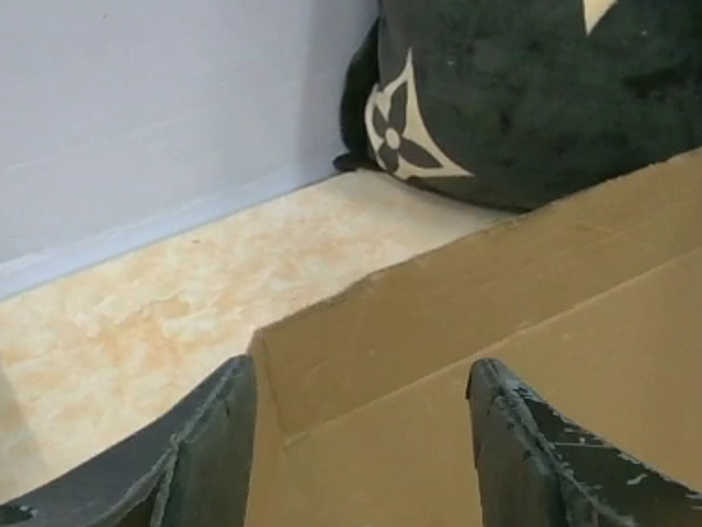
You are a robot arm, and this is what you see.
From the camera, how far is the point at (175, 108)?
About 0.619m.
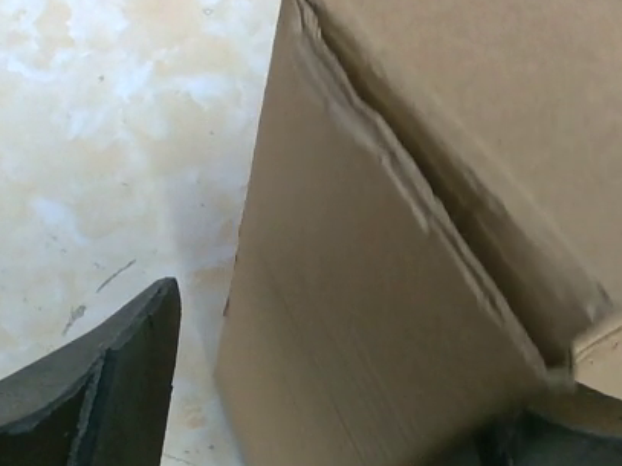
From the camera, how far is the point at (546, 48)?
About 0.087m.
